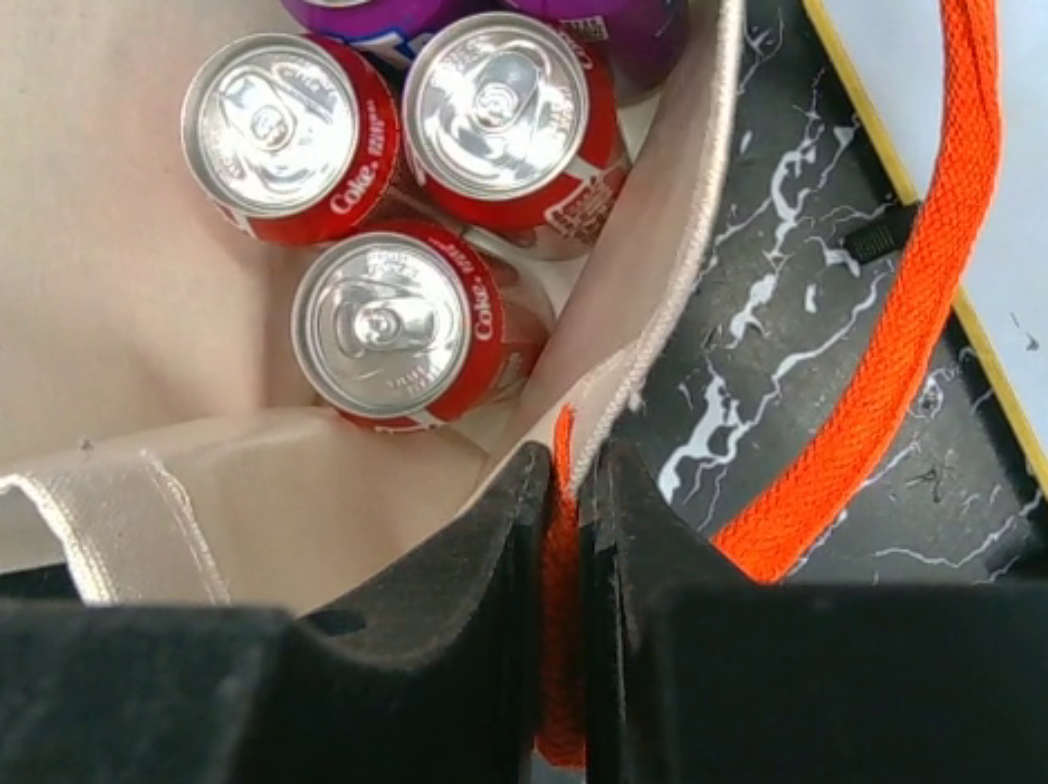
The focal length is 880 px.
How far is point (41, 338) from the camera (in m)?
0.24
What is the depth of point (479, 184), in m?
0.25
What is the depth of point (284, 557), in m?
0.20
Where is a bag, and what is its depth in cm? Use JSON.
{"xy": [110, 414], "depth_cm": 25.2}
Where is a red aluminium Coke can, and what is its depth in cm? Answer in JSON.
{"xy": [517, 153], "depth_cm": 25.0}
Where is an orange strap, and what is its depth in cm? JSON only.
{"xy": [794, 510], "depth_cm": 13.9}
